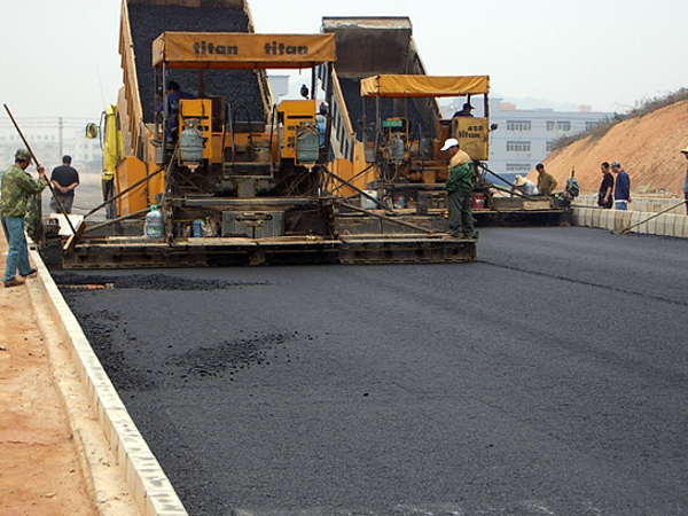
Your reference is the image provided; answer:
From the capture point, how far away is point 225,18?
16.0 m

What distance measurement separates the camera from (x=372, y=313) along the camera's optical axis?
7.84 m

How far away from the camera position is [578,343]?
6562mm

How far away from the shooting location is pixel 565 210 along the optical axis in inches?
700

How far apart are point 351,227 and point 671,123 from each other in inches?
1067

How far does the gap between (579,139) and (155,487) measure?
4378cm

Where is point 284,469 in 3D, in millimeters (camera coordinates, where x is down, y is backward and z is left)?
(856, -4043, 239)

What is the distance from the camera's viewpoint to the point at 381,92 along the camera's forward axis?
57.4ft

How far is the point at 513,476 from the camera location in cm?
394

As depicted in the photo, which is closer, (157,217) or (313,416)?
(313,416)

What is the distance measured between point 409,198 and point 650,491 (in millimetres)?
14125

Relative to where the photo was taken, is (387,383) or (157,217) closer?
(387,383)

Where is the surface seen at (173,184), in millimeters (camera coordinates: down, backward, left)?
(-857, -11586, 1973)

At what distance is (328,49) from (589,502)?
859 cm

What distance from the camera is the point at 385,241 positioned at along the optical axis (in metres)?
11.1

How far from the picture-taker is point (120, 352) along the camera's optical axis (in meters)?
6.30

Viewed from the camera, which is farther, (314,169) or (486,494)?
(314,169)

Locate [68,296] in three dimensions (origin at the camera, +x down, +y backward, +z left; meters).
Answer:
(0.34, -8.77, 2.42)

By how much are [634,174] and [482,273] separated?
2619 centimetres

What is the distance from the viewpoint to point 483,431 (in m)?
4.56

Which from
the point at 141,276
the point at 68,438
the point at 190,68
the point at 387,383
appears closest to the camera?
the point at 68,438

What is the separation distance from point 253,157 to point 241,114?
137cm

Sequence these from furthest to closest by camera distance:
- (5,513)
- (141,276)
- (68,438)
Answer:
1. (141,276)
2. (68,438)
3. (5,513)
